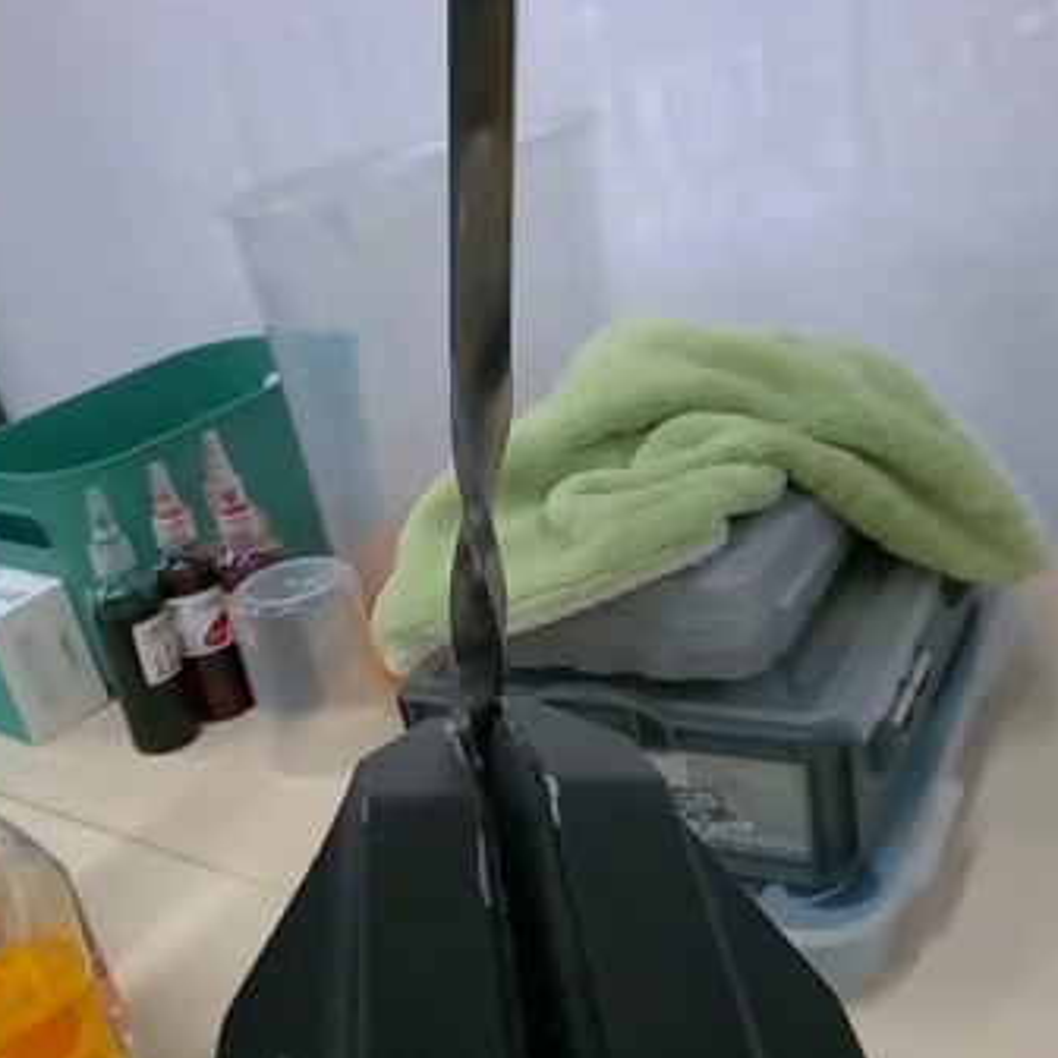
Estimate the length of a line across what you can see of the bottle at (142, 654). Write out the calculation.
Real size ≈ 14.3 cm
Edges: (93, 488), (171, 750)
Size in the image = √((171 - 93)² + (750 - 488)²) = 273 px
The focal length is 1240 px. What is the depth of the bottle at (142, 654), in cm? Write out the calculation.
Distance from the camera = focal length × real size / size in the image = 1240 × 14.3 / 273 = 65.0 cm
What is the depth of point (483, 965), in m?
0.064
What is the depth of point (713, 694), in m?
0.400
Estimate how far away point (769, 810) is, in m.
0.390
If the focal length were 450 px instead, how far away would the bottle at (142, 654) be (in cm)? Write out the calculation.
Distance from the camera = focal length × real size / size in the image = 450 × 14.3 / 273 = 23.6 cm
